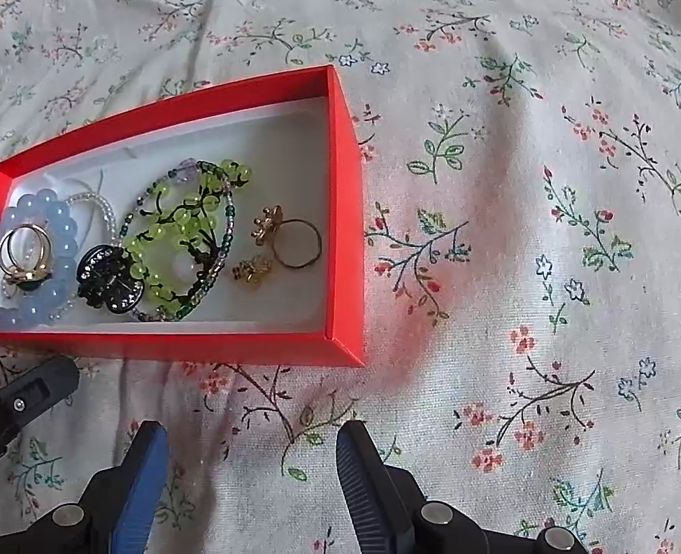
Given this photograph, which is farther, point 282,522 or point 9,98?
point 9,98

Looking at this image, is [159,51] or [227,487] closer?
[227,487]

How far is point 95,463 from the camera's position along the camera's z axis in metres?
0.160

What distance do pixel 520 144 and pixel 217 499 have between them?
0.196 m

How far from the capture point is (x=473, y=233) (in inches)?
6.68

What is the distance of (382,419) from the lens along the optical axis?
14.5 cm

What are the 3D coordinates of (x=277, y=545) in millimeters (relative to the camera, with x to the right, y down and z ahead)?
(-19, 98, 135)

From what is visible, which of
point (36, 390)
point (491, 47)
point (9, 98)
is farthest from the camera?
point (9, 98)

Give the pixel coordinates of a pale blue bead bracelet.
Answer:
(27, 264)

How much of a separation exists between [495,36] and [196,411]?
244 mm

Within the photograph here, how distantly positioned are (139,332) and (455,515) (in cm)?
9.7

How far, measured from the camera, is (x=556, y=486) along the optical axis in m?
0.133

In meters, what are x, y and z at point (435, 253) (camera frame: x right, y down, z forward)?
(0.039, -0.010, 0.172)

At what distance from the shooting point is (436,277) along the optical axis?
0.167m

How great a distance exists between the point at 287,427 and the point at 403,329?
2.21 inches

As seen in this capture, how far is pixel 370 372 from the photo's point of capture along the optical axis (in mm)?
154

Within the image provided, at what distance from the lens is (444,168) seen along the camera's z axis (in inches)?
7.21

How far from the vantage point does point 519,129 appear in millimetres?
180

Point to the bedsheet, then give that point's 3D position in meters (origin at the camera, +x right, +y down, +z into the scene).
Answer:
[548,271], at (0.084, -0.004, 0.159)
